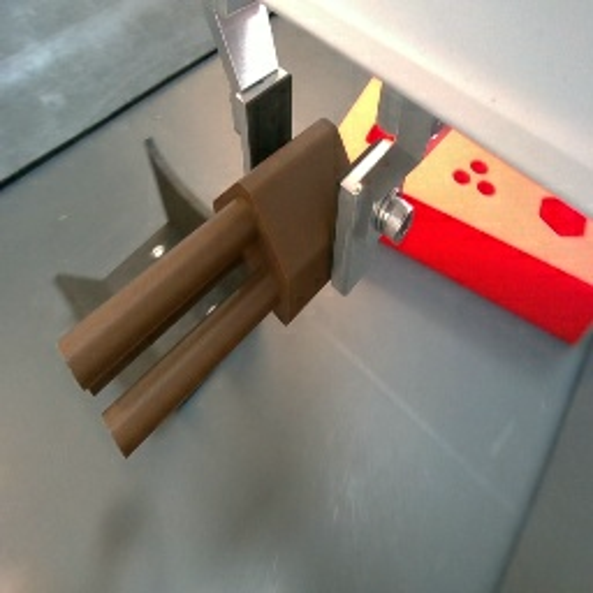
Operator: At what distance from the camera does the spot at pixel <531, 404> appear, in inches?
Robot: Around 10 inches.
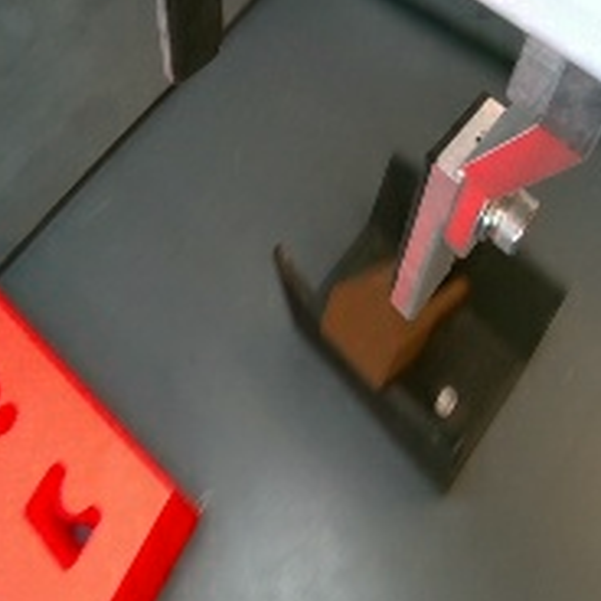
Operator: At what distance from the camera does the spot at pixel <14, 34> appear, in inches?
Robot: Around 15 inches.
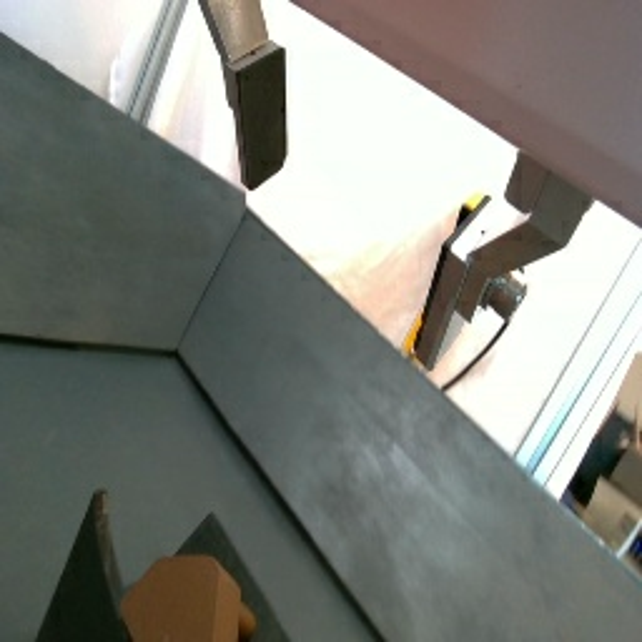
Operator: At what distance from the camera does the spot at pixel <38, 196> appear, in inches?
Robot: Around 14 inches.
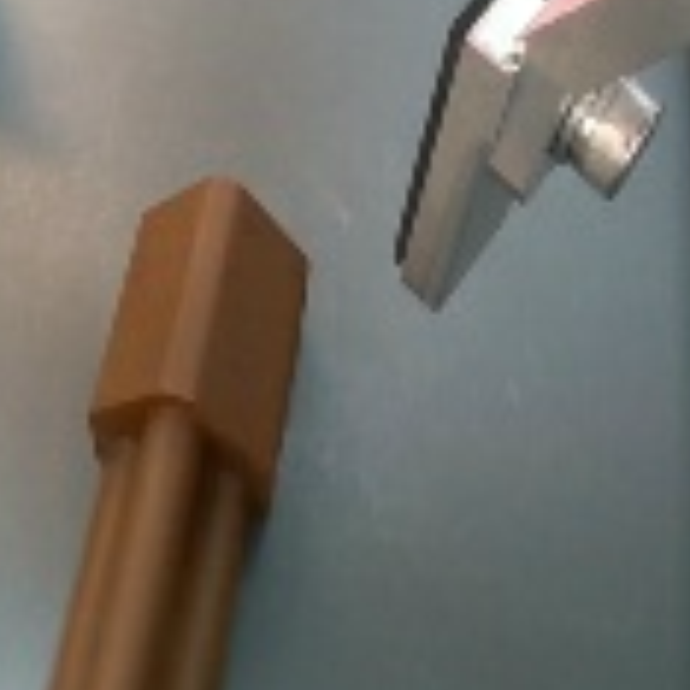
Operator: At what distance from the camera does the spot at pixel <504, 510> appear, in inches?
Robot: Around 9 inches.
